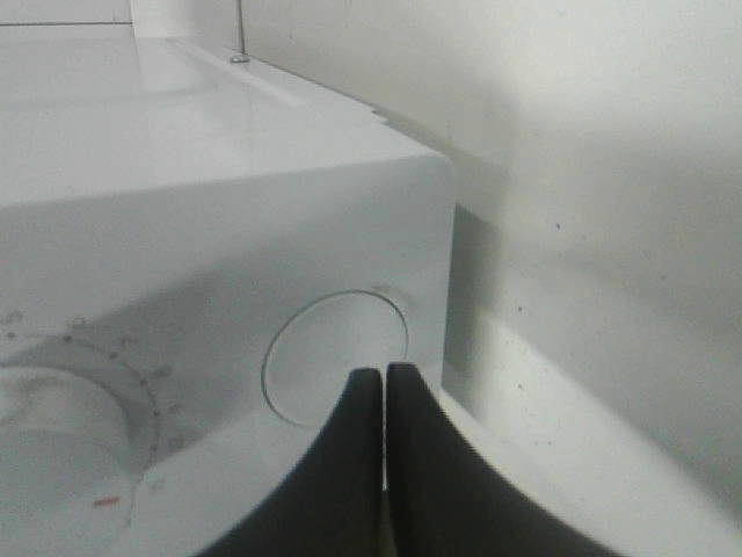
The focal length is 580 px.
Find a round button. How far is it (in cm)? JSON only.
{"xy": [326, 349], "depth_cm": 12.5}
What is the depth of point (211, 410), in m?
0.118
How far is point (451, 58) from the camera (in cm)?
15.4
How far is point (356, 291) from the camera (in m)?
0.123
